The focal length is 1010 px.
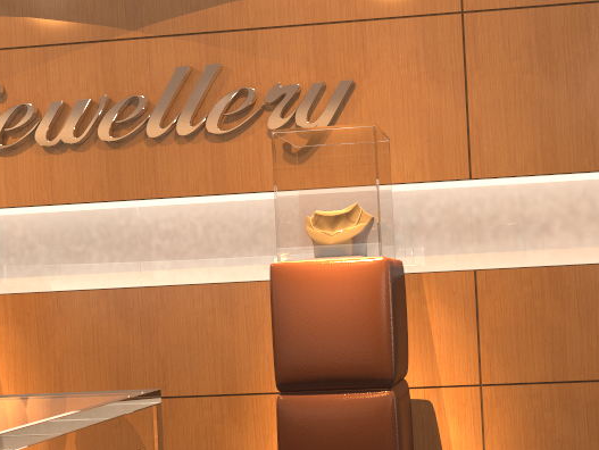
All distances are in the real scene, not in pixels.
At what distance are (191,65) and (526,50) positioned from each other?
1.53 meters

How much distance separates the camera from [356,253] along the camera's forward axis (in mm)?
3765

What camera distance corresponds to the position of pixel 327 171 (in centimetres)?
381

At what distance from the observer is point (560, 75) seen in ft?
14.4

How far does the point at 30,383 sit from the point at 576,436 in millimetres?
2538

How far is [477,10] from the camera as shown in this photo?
450 centimetres

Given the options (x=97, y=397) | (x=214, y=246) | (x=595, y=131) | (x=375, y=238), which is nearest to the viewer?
(x=97, y=397)

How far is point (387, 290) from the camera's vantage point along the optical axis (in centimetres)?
370

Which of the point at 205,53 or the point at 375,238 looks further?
the point at 205,53

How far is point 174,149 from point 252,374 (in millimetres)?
1097

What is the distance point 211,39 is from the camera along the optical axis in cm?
475

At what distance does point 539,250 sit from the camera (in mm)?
4377

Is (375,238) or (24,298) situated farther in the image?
(24,298)

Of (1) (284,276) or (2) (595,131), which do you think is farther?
(2) (595,131)

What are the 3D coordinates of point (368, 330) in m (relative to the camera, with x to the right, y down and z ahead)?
(0.25, 0.39, 3.69)

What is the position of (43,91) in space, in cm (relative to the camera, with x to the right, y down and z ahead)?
(-118, -62, 492)

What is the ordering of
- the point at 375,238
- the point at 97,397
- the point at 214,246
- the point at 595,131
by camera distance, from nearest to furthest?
the point at 97,397 → the point at 375,238 → the point at 595,131 → the point at 214,246

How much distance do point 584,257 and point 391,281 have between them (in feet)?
3.61

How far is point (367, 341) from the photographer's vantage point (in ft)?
12.1

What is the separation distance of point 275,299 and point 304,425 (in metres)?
0.48

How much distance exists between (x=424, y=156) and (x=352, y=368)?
122 centimetres

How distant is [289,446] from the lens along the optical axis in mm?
3736

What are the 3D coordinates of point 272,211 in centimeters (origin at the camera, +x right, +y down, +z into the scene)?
(-12, -6, 465)
